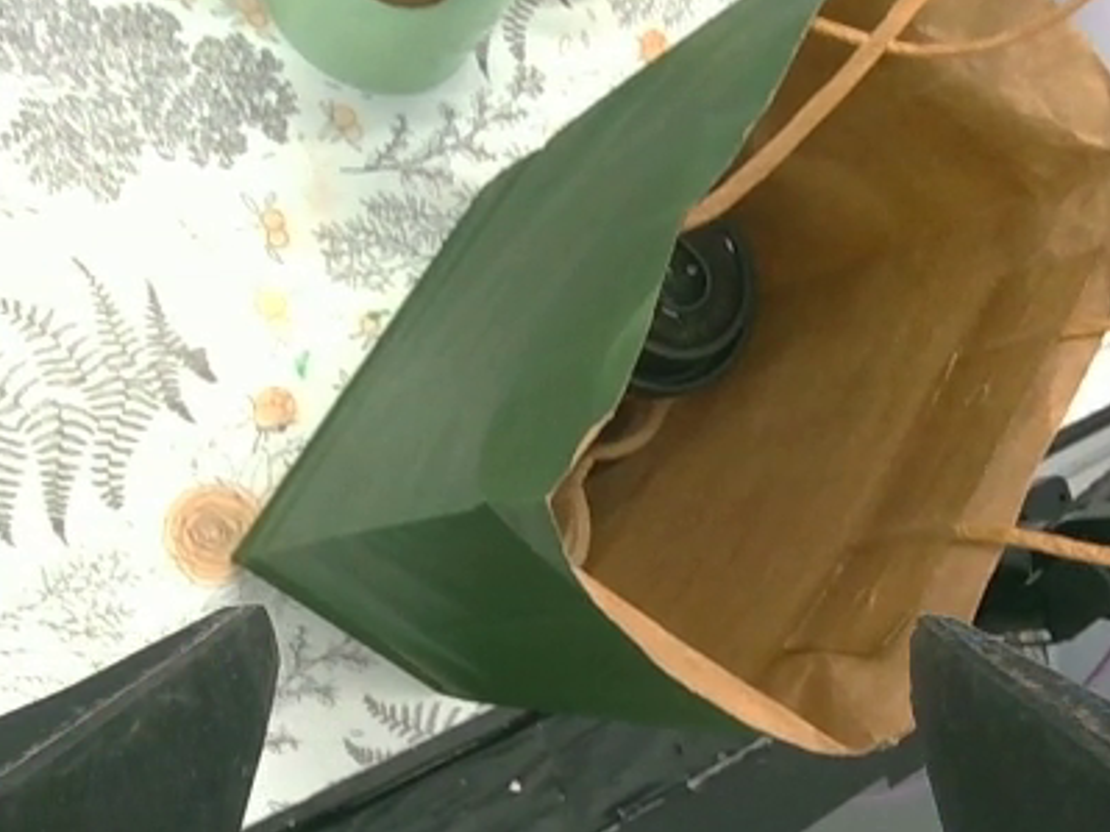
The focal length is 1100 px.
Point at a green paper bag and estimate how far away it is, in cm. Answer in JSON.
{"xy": [958, 218], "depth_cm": 37.2}
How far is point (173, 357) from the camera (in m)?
0.434
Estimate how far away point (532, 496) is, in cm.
21.7
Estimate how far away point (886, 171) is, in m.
0.378
